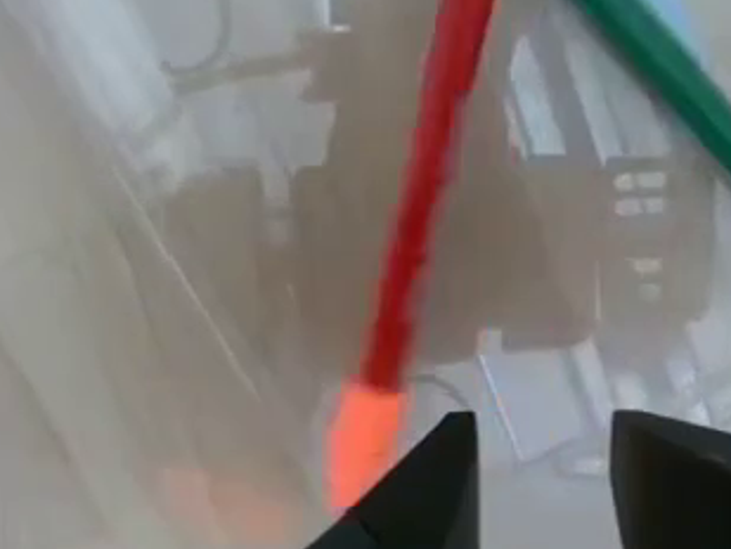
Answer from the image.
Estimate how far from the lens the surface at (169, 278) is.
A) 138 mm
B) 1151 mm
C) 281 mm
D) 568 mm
A)
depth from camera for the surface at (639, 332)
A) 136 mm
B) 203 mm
A)
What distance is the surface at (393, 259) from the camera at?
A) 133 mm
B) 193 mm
A)
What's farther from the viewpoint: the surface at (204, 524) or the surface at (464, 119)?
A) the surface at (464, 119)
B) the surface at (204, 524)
B)
